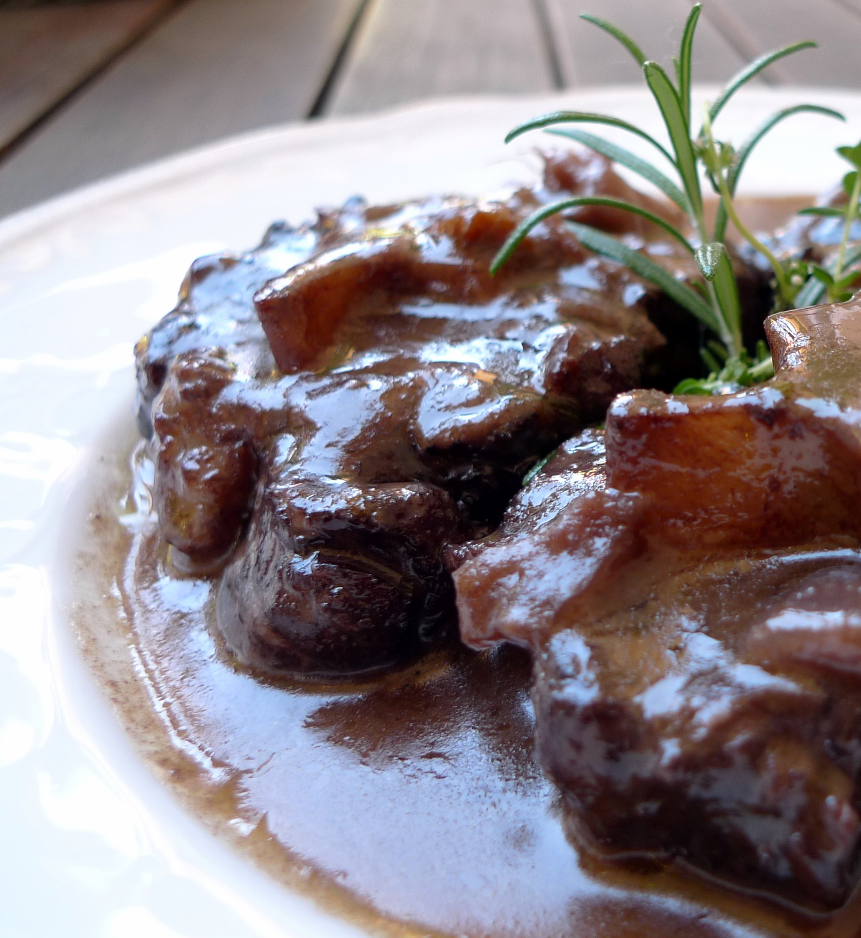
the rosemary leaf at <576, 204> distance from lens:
192 millimetres
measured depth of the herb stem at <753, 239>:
195 millimetres
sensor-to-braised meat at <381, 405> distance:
180 millimetres
